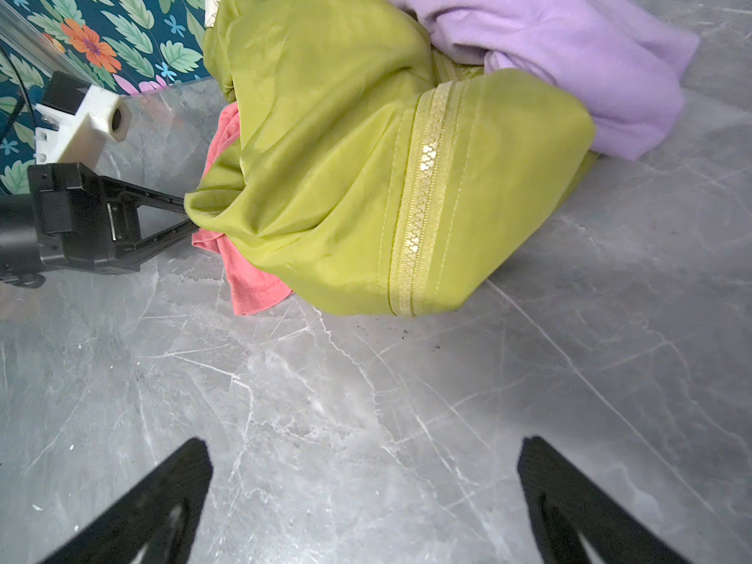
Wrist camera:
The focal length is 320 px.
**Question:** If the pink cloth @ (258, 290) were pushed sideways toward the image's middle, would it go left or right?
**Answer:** right

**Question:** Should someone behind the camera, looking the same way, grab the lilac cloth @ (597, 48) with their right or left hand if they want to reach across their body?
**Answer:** left

